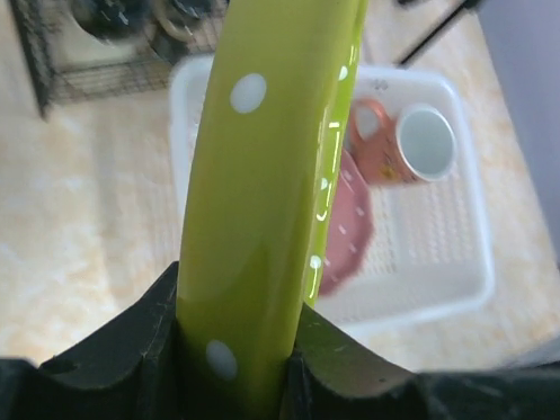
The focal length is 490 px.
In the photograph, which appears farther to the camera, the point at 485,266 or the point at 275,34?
the point at 485,266

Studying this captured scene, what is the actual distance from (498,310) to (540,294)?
0.095 m

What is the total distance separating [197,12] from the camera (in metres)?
0.396

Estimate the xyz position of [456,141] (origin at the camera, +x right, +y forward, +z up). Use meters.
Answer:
(0.197, 0.574, 0.077)

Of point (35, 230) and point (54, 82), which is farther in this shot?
point (54, 82)

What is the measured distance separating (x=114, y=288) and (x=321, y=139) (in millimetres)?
420

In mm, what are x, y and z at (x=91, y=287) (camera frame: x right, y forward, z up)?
(-180, 447, -74)

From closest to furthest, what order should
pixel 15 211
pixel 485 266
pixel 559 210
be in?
pixel 15 211
pixel 485 266
pixel 559 210

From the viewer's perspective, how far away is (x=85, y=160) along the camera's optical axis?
0.464 m

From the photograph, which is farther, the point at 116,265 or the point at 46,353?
the point at 116,265

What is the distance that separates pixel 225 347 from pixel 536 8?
2.821 ft

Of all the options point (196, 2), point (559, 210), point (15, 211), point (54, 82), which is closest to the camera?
point (196, 2)

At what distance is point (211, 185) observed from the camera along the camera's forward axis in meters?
0.085

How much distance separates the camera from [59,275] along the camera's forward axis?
17.11 inches

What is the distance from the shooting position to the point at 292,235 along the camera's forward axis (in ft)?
0.271

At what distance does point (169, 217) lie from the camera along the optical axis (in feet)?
1.633

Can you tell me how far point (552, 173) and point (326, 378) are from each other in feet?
2.836

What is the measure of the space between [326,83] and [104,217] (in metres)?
0.424

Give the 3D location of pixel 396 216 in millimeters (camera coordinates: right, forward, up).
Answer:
(145, 638, -9)

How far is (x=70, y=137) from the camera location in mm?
461

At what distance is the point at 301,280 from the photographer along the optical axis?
0.282ft

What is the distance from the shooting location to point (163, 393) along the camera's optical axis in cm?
8.2

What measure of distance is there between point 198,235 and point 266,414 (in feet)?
0.117
